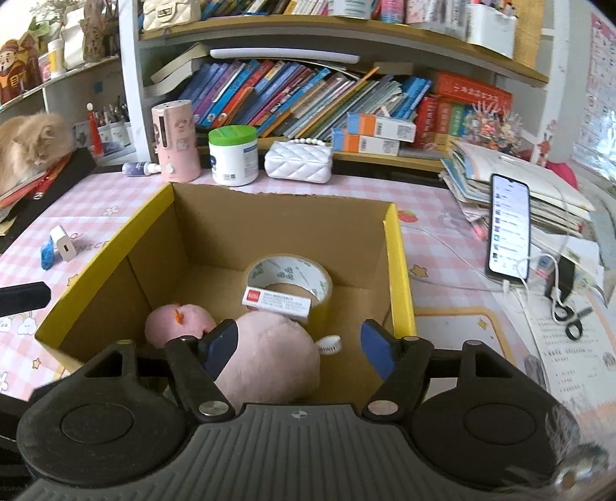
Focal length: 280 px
Q: please estimate depth for pixel (300, 139)
Give it in mm.
A: Around 618 millimeters
Q: How big is the depth gap between pixel (114, 42) and pixel (357, 263) in mm?
A: Around 163 millimeters
Q: 400 millimeters — is pixel (337, 99) closer than that to the camera? Write 1 for yes and 0 for no.
A: 0
Q: Work out how far pixel (411, 23) is from the camera's viewpoint. Give it in mm.
A: Around 388 millimeters
Q: How far from the camera would you say pixel (224, 444) is in mm?
A: Around 44 millimeters
